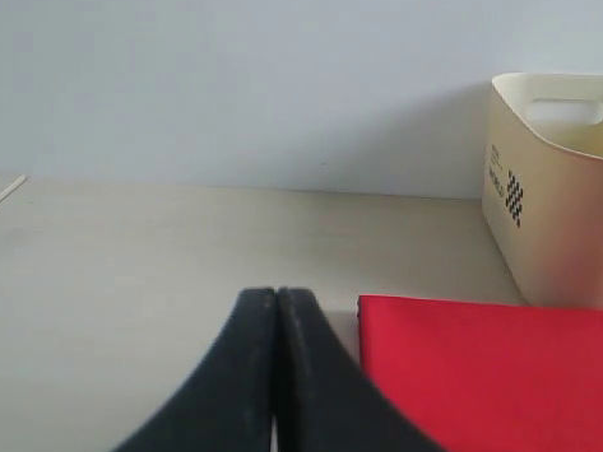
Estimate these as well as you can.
Looking at this photo, is the surface at [87, 208] farther from the camera than the surface at [66, 289]?
Yes.
For this image, is the surface at [310, 56] less than 47 in away from the camera?
Yes.
How far does the camera sit from the surface at [389, 66], in inches? Digits only.
23.9
Would the surface at [282, 238] be more than 30 in from the camera in this shot?
No.
At what distance from the camera does the surface at [346, 107] appear, in inches? Digits only.
24.8
